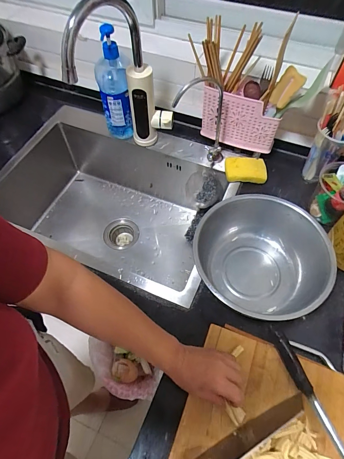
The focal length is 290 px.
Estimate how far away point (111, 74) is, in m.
0.701
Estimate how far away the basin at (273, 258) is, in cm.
57.7
